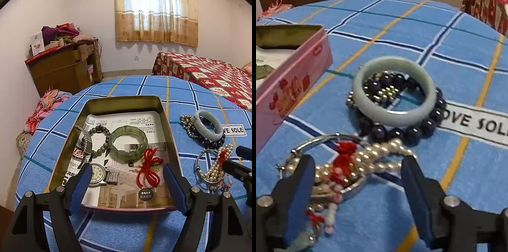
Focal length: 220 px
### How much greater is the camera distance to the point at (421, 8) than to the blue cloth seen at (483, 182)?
Approx. 7.4 inches

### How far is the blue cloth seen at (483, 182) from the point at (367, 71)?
Approx. 5.2 inches

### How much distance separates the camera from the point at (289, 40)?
Approx. 10.1 inches

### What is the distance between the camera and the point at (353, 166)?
Approx. 5.4 inches

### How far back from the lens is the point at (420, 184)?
Approx. 3.7 inches

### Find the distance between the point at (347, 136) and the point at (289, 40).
Approx. 6.9 inches

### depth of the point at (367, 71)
Approx. 7.3 inches

